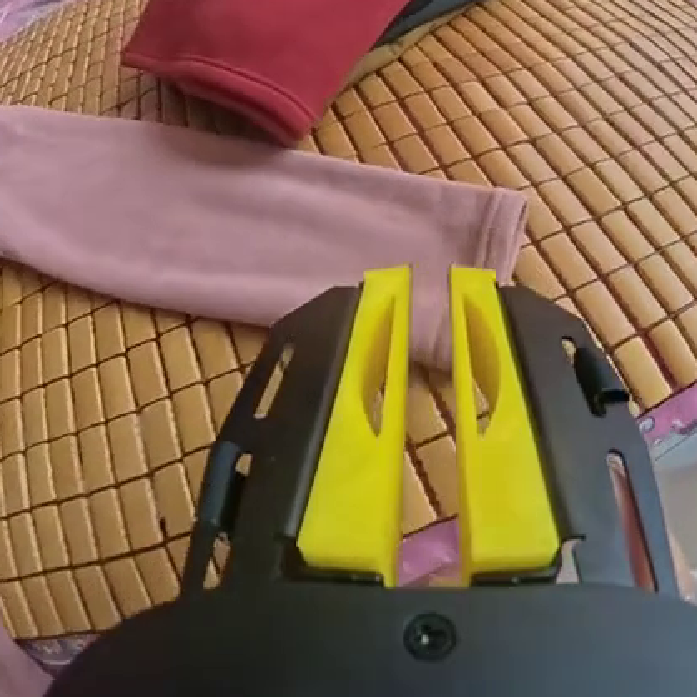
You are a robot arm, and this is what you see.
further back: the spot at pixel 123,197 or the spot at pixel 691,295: The spot at pixel 123,197
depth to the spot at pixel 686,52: 0.29 metres
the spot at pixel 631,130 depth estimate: 0.27 metres
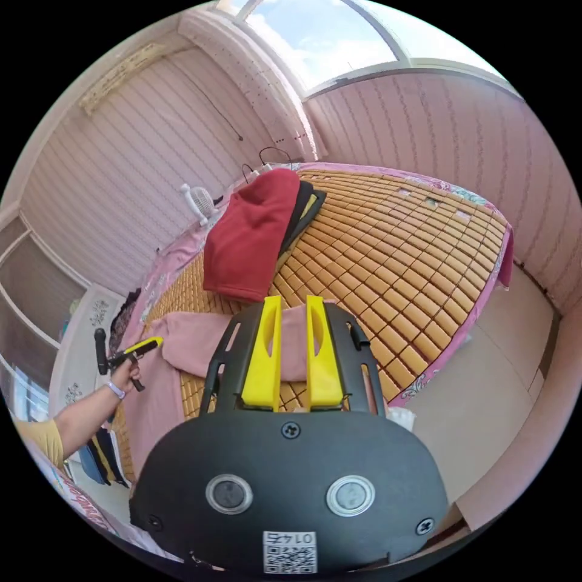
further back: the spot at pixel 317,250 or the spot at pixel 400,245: The spot at pixel 317,250
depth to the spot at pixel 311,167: 0.63 metres
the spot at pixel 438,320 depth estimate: 0.17 metres
